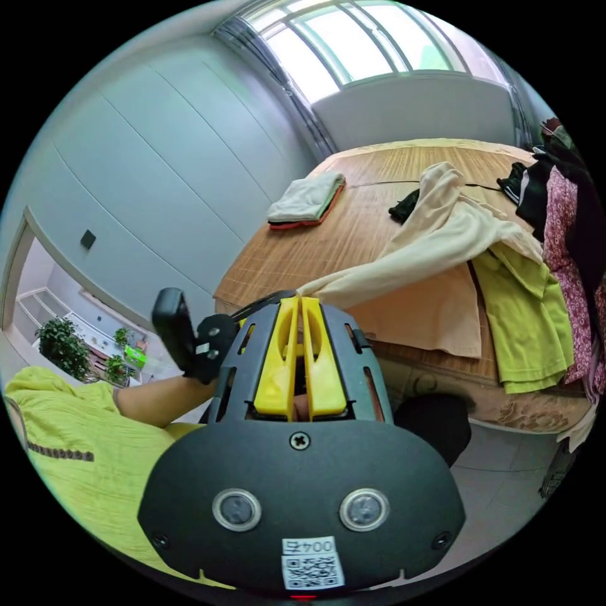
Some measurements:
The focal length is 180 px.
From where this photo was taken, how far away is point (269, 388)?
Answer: Approximately 6.6 cm
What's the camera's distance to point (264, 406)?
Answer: Approximately 6.0 cm
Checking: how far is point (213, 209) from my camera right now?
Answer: Approximately 112.5 cm
